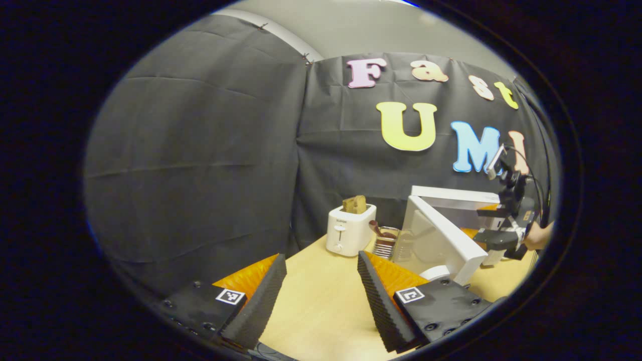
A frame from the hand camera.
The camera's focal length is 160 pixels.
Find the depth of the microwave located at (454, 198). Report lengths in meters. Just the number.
0.346
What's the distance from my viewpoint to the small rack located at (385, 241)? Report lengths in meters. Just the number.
0.476
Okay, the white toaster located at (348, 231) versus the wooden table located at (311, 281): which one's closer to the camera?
wooden table
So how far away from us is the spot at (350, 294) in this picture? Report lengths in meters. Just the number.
0.308
